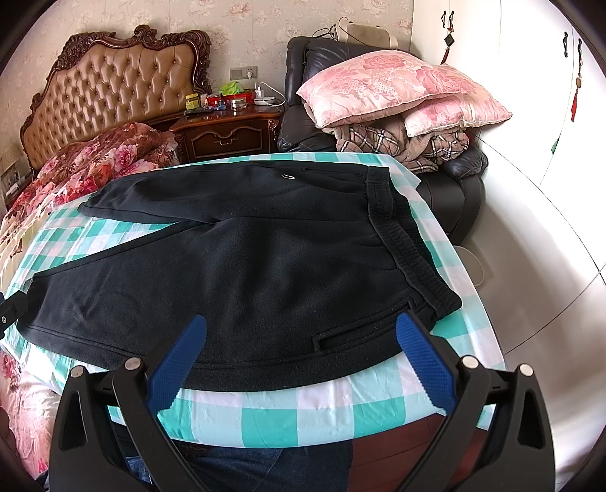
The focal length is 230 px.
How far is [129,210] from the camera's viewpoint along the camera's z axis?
0.410 metres

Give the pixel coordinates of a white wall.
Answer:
(530,226)

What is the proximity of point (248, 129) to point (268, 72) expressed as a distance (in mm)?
538

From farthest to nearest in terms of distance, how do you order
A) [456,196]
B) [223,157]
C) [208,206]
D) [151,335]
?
[223,157]
[456,196]
[208,206]
[151,335]

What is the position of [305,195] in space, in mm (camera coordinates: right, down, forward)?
(6, -88, 376)

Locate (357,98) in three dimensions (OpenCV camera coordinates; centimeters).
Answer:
(18.1, -49.4, 63.6)

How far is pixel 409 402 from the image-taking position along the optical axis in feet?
0.653

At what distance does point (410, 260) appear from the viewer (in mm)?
304

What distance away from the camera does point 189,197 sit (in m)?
0.424

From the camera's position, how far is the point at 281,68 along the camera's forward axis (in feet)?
3.773

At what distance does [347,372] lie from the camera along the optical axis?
0.728 ft

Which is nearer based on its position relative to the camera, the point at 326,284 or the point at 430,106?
the point at 326,284

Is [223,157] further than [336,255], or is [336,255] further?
[223,157]

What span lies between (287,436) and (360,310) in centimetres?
16.5

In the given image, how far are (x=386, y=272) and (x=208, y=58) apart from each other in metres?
1.578

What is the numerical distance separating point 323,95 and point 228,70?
0.897 m

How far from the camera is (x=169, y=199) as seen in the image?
0.415 metres

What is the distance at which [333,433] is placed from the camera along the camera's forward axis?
0.185 metres
